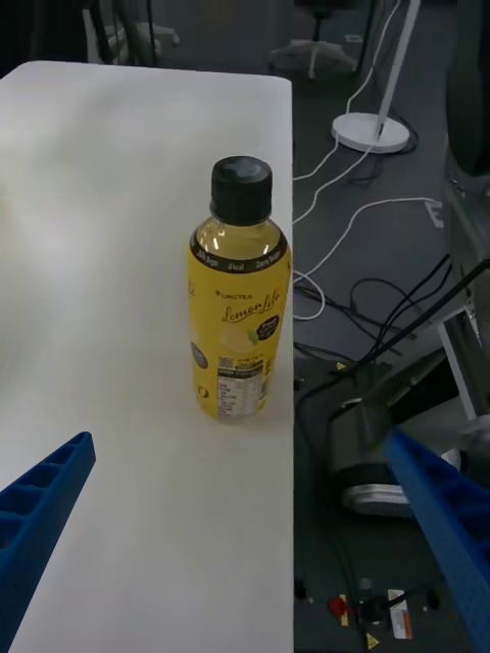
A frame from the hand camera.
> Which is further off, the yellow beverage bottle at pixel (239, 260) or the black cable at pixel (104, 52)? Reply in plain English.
It would be the black cable.
